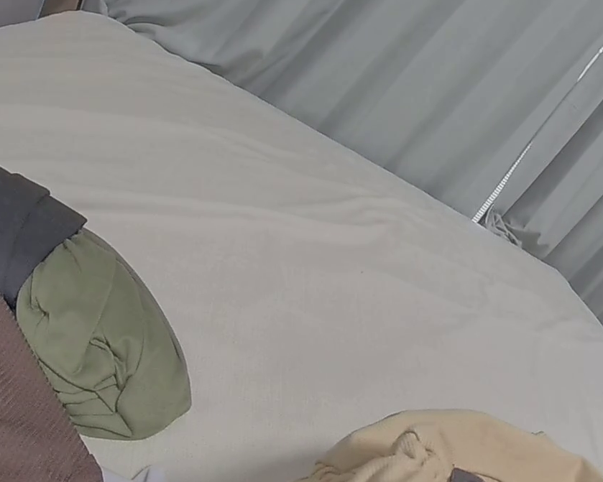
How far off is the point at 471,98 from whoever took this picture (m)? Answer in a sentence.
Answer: Looking through the camera, the point at 471,98 is about 1.060 meters away.
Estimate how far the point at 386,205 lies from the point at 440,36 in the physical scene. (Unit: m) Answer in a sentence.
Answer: Taking depth into account, the point at 440,36 and the point at 386,205 are 0.571 meters apart.
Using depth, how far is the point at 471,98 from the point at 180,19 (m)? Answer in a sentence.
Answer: Going straight from the point at 471,98 to the point at 180,19 covers 0.876 meters.
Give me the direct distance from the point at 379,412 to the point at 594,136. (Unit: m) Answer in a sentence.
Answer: The distance of the point at 379,412 from the point at 594,136 is about 1.333 meters.
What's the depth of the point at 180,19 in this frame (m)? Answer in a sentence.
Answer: The point at 180,19 appears at a camera distance of 0.973 meters.
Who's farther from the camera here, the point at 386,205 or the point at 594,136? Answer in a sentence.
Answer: Seen from the camera, of the point at 386,205 and the point at 594,136 the further one is the point at 594,136.
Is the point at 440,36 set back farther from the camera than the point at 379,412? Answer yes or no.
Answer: yes
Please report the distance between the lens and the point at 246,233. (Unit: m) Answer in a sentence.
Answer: The distance from the camera to the point at 246,233 is 0.456 meters.
